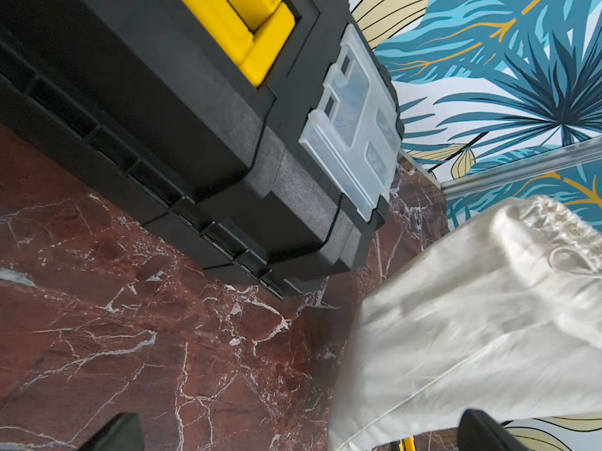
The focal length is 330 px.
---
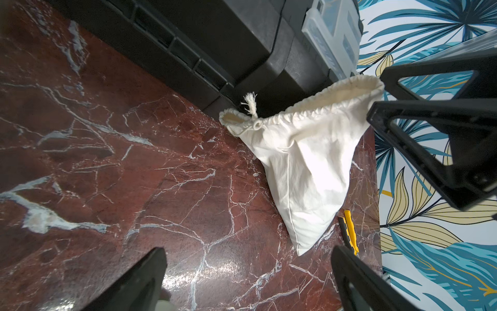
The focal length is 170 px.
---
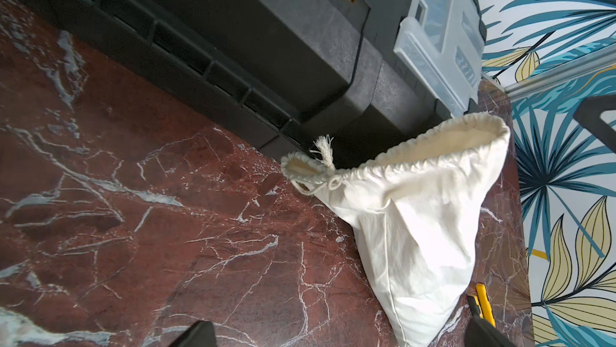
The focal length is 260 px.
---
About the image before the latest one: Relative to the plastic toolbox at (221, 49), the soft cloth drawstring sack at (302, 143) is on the right in the image.
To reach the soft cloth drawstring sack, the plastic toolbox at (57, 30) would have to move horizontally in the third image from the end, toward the right.
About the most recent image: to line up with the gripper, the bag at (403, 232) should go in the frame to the left.
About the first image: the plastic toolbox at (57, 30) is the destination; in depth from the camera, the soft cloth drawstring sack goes closer
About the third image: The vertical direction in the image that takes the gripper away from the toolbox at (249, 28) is down.
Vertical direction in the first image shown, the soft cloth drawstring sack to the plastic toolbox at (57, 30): up.
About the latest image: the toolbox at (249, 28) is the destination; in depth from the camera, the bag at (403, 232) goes closer
